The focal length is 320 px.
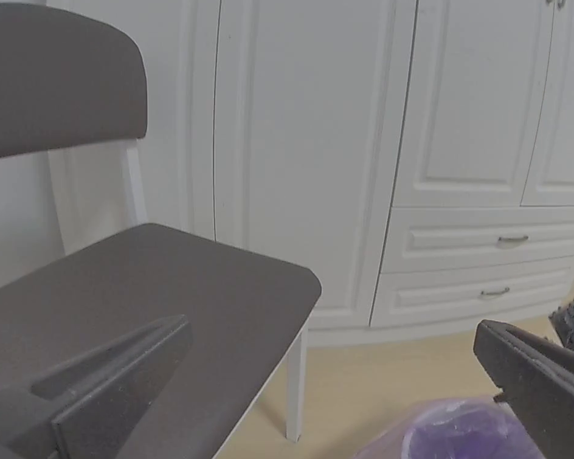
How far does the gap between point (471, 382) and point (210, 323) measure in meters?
0.766

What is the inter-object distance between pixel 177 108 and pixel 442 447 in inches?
31.33

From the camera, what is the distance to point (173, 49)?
0.542m

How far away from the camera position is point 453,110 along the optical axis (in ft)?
1.997

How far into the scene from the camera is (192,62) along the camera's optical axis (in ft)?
1.821

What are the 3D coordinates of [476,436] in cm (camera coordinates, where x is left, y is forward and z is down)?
(-30.1, 43.7, 36.9)

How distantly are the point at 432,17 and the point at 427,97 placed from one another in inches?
6.94

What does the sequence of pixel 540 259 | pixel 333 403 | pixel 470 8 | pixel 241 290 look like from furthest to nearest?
pixel 540 259 > pixel 333 403 > pixel 470 8 > pixel 241 290

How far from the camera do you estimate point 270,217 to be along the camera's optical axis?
70.8 centimetres

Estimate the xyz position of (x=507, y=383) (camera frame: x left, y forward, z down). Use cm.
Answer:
(-5.7, 7.0, 4.5)

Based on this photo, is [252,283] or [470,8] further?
[470,8]

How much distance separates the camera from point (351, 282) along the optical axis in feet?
2.612

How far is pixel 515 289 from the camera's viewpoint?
855 mm

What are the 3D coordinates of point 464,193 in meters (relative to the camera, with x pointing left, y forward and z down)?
(-0.437, 0.699, -0.079)

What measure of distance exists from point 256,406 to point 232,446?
11.8 cm

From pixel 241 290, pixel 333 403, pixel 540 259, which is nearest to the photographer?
pixel 241 290

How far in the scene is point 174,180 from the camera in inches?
26.09

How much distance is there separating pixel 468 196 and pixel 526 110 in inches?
10.65

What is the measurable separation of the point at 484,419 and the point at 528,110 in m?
0.700

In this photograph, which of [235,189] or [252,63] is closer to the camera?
[252,63]

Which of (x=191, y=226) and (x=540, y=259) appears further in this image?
(x=540, y=259)

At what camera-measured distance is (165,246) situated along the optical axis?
0.517m

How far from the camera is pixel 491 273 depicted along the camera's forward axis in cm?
81.7
